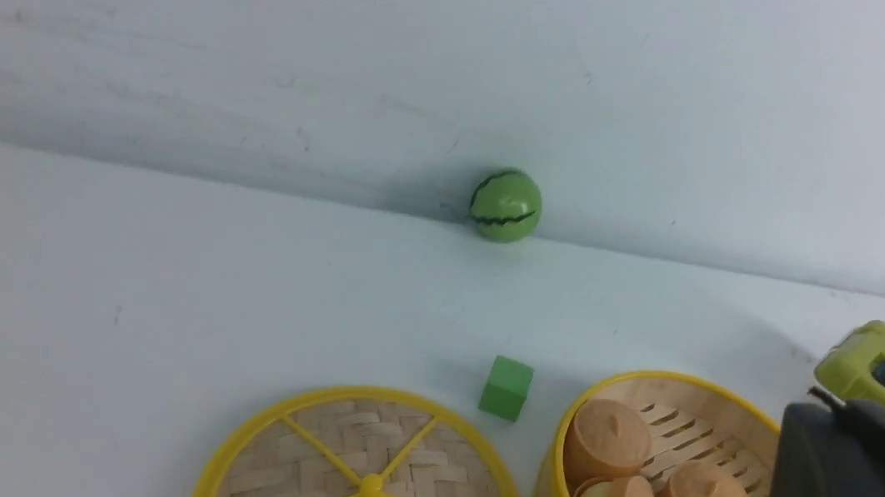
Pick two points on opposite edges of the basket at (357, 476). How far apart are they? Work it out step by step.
Real span ≈ 21.0 cm
Edge pixels: (204, 472), (507, 472)
Span in the image = 507 - 204 = 303 px
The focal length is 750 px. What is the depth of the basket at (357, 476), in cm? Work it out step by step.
Depth = focal length × real span / span in the image = 750 × 21.0 / 303 = 52.0 cm
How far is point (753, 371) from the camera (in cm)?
77.0
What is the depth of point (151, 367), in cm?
57.4
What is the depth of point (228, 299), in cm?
64.5
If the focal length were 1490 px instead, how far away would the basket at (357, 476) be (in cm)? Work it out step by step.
Depth = focal length × real span / span in the image = 1490 × 21.0 / 303 = 103.3 cm
